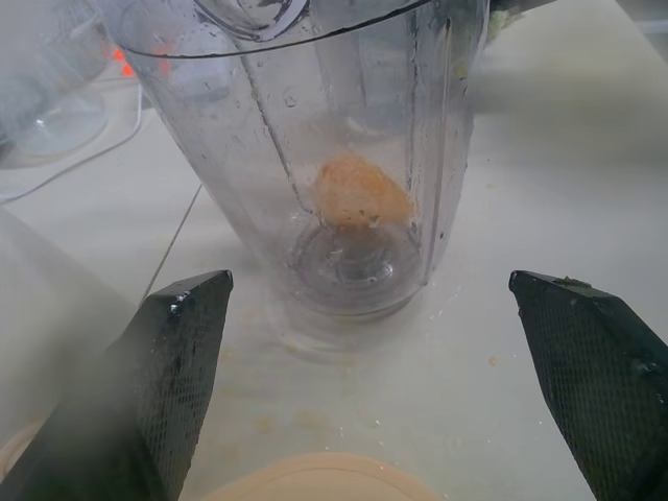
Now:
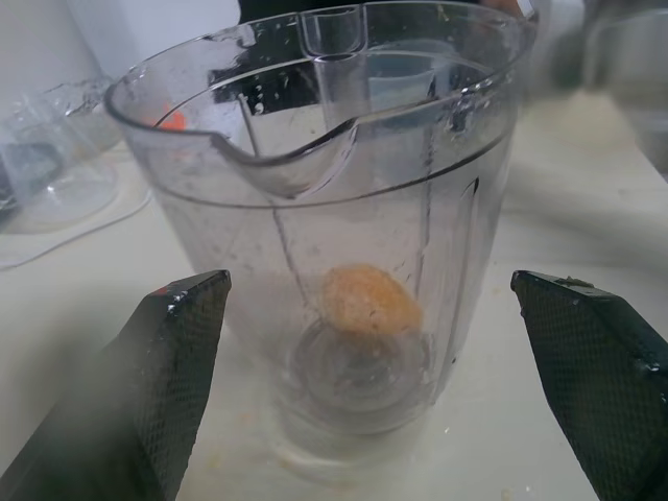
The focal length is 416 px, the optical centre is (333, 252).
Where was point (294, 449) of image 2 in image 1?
[298, 335]
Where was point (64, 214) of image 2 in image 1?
[57, 146]
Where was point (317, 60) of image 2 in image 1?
out of view
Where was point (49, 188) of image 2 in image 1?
[38, 121]
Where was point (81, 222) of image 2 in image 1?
[76, 153]
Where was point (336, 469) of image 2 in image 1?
[338, 349]
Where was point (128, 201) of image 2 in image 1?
[120, 129]
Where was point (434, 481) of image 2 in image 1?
[428, 352]
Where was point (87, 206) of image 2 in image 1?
[79, 136]
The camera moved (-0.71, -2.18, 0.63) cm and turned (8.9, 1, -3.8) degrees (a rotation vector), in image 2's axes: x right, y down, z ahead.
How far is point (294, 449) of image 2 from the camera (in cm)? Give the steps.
Same point in image 1: (298, 335)
Lens distortion: small
Corrected for the turn = (298, 335) rotated by (-8.9, -1, 3.8) degrees = (281, 402)
Parallax in y = 402 − 449 = -47 px
Pixels from centre = 402 − 252 = 150 px
Depth = (focal length × move down − pixels from centre × move ahead) ÷ parallax = (416 × (-2.18) − 150 × 0.63) ÷ (-47) = (-906.88 − 94.5) ÷ (-47) = -1001.38 ÷ (-47) = 21.3 cm
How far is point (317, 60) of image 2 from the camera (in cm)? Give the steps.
Same point in image 1: out of view, so can't triangulate
Depth ≈ 18.2 cm
